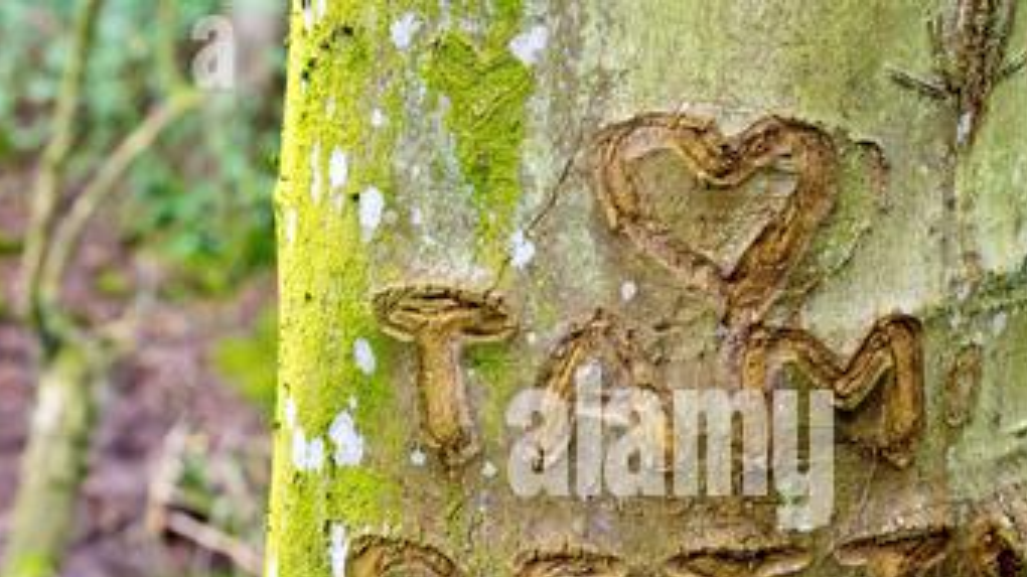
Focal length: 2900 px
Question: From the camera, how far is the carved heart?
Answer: Approximately 106.8 centimetres

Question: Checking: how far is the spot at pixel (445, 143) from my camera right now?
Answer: Approximately 108.3 centimetres

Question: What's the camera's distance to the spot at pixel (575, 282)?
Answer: Approximately 107.4 centimetres

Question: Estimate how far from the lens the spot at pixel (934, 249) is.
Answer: Approximately 110.0 centimetres

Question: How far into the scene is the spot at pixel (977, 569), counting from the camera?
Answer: Approximately 113.0 centimetres

